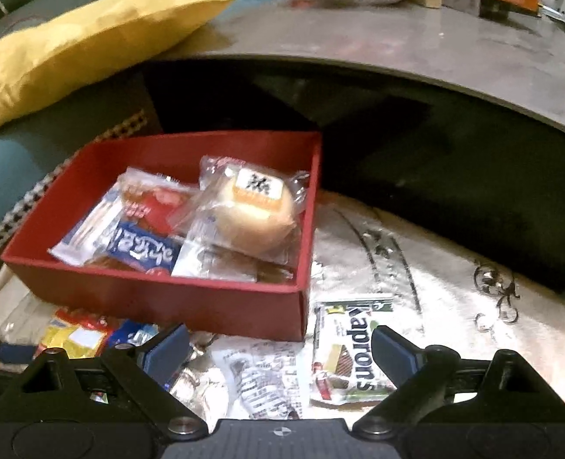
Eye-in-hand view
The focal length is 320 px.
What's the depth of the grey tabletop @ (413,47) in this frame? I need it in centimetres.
23.7cm
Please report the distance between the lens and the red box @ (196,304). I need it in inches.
8.1in
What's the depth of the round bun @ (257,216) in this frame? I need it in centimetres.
22.3cm
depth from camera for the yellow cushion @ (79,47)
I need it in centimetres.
24.1cm
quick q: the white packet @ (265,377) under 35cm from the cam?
Yes
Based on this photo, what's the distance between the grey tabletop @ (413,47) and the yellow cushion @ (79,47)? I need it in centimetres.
31.8cm
